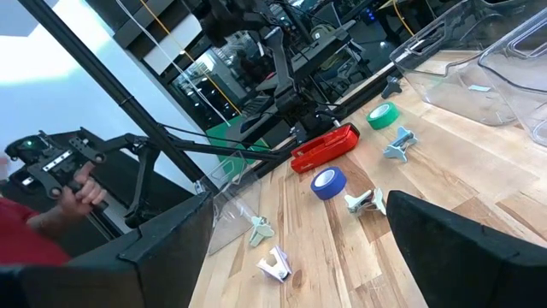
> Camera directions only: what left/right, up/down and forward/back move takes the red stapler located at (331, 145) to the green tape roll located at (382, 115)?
right by 3.7 inches; up by 2.2 inches; back by 1.5 inches
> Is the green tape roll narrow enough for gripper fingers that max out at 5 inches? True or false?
true
